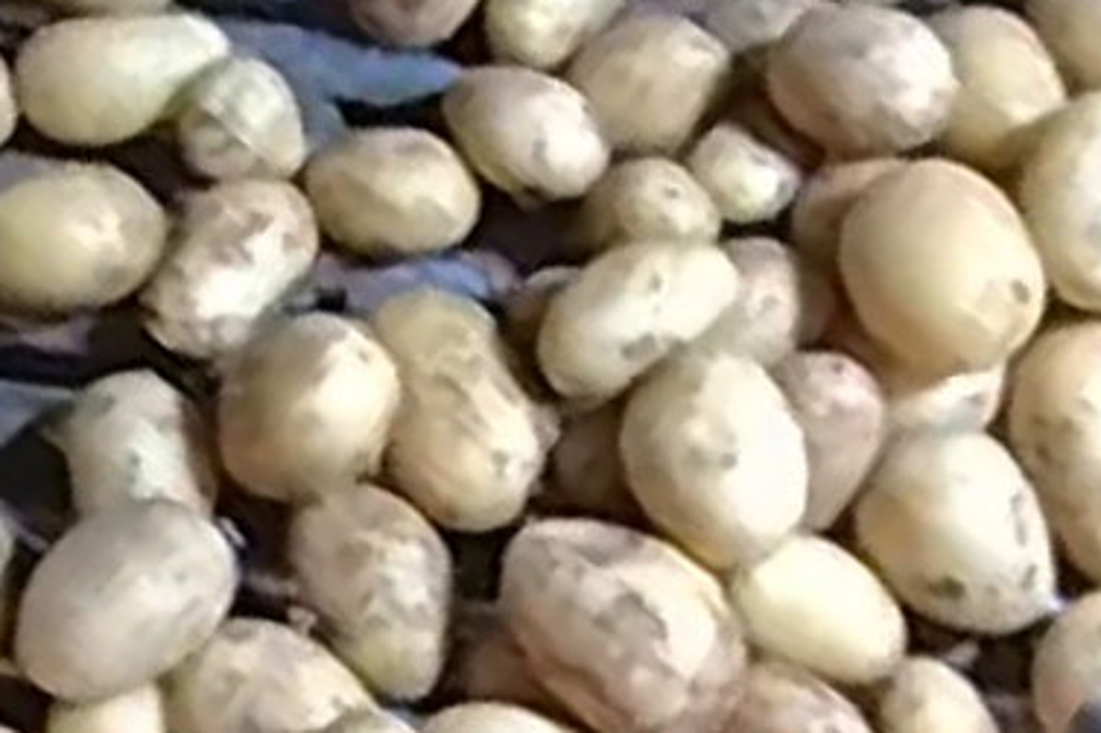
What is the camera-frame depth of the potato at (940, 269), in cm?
55.9
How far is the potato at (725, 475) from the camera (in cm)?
53.9
